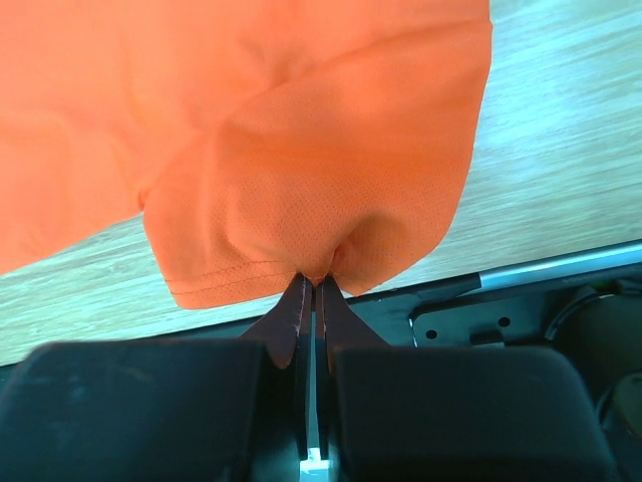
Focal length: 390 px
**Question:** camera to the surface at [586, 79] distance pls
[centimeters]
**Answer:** Around 17.8 cm.

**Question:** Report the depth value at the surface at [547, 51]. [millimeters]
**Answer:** Around 177 mm.

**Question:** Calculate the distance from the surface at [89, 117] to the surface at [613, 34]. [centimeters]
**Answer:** Around 26.4 cm.

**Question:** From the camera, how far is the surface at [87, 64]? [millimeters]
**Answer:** Around 210 mm.

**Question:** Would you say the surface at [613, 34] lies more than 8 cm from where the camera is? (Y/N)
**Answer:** Y.

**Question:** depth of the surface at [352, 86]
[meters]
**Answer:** Around 0.179 m.

